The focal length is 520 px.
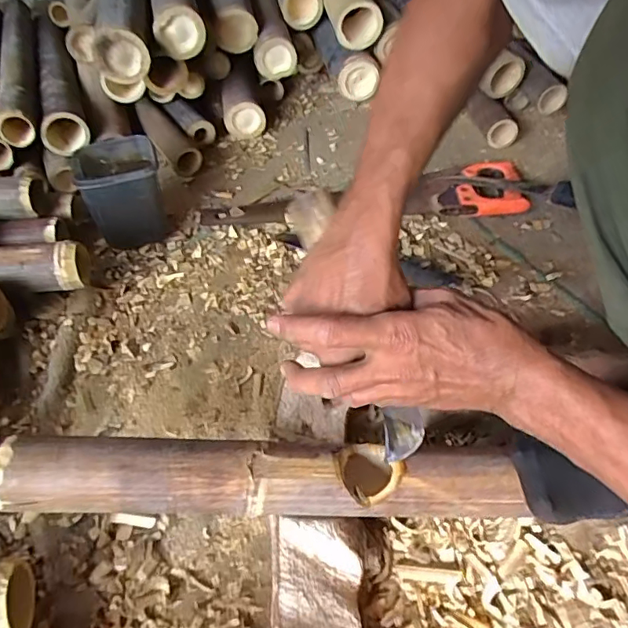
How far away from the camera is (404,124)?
35.6 cm

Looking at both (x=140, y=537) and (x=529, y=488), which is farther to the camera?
(x=140, y=537)

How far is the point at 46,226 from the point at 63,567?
42.9 cm

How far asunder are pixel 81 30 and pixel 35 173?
238 millimetres

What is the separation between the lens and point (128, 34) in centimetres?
65.4

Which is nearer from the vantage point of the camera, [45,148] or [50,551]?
[50,551]

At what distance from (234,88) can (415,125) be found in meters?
0.664

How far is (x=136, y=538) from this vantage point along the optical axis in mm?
491

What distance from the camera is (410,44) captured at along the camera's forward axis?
0.352 m

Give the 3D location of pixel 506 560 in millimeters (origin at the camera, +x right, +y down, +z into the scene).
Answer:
(171, 219, 481)

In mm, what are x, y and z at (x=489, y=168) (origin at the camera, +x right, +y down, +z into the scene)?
(282, -235, 829)

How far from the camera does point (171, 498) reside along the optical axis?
16.64 inches

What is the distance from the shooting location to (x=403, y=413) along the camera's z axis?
1.395 feet

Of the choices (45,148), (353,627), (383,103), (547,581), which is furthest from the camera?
(45,148)

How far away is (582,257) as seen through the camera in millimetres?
737

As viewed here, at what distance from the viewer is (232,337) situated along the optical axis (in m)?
0.644

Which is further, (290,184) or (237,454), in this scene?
(290,184)

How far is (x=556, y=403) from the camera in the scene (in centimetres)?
32.9

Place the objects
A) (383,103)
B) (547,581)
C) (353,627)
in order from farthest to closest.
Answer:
(547,581)
(353,627)
(383,103)

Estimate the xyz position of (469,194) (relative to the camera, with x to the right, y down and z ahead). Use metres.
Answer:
(0.237, -0.183, 0.786)

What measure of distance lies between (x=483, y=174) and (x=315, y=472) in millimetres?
586

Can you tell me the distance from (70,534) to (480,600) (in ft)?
1.232

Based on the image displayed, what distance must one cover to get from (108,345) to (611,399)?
1.751ft
